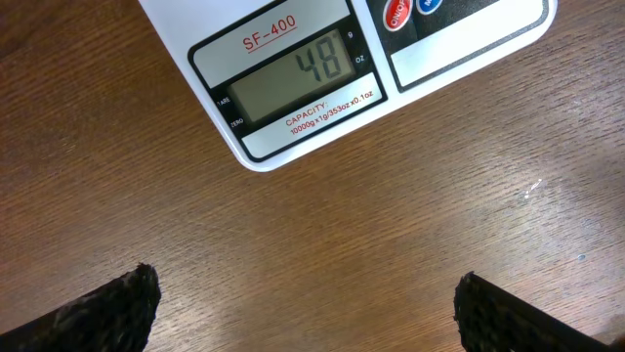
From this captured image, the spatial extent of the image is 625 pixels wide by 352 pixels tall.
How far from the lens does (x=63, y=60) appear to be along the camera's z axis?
147mm

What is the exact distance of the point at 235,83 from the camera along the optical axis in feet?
0.438

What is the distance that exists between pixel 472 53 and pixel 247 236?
143 millimetres

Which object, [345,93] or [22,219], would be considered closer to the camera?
[345,93]

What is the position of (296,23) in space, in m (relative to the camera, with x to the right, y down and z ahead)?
(-0.007, -0.061, 0.126)

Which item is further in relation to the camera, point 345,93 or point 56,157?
point 56,157

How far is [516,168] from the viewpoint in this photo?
0.169 metres

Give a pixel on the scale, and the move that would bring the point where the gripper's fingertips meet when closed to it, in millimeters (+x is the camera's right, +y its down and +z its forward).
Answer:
(292, 72), offset (-8, -78, 39)

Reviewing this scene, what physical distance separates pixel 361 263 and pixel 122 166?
0.141 meters

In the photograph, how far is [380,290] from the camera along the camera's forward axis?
19.1 cm

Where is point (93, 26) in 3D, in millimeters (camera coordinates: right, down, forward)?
(-101, -68, 143)

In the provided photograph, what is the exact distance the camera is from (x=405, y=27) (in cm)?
13.0

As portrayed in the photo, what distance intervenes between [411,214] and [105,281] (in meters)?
0.182

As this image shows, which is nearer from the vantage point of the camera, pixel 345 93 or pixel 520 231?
pixel 345 93

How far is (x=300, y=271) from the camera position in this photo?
0.610ft

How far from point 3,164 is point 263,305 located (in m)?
0.158

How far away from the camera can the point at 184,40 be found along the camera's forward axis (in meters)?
0.125

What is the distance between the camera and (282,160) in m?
0.150
